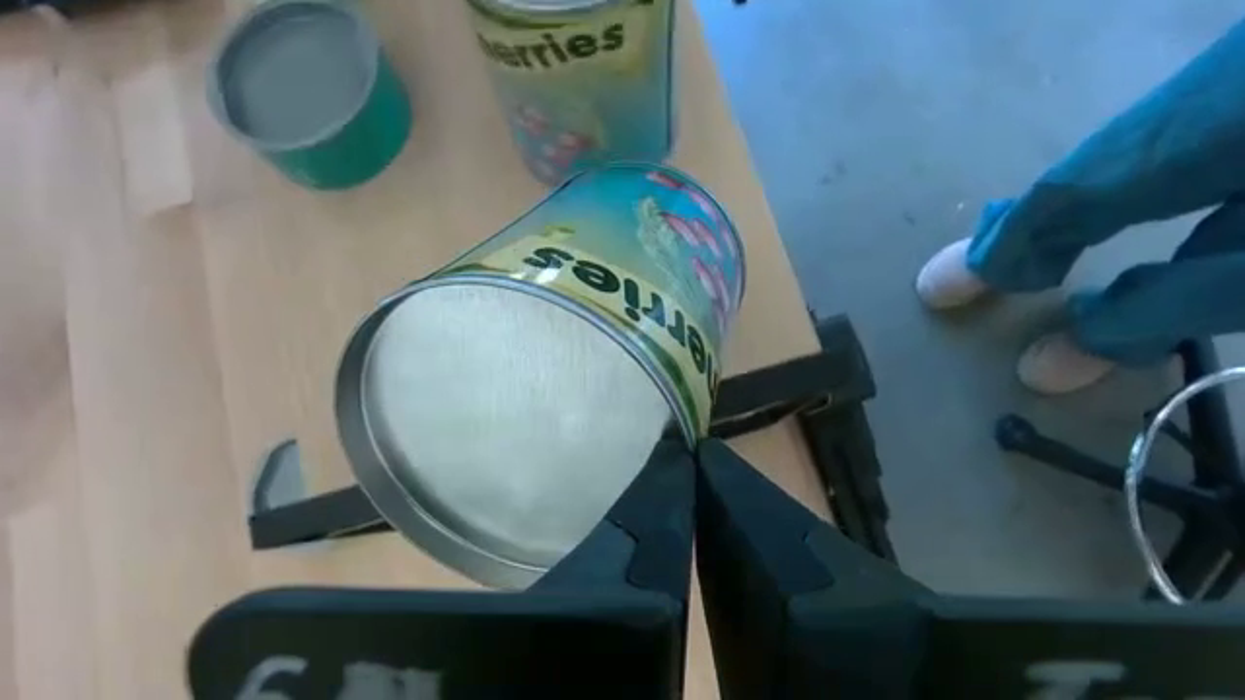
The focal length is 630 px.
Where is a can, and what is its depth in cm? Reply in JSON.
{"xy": [576, 51], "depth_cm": 18.1}
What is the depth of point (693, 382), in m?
0.111
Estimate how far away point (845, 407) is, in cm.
32.7
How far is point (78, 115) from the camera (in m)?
0.446
